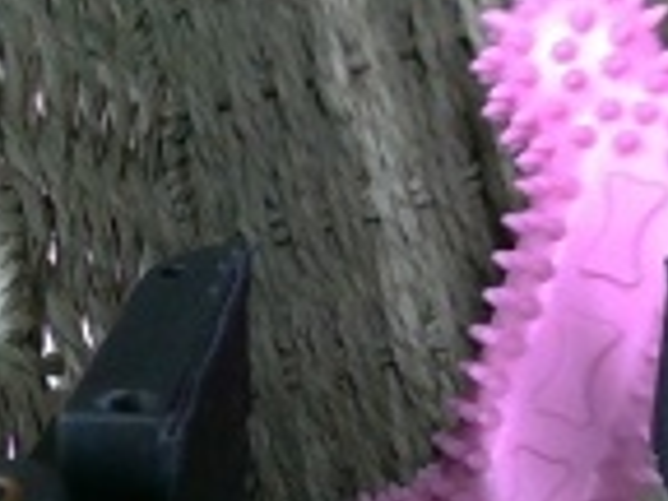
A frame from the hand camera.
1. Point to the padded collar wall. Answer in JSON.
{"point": null}
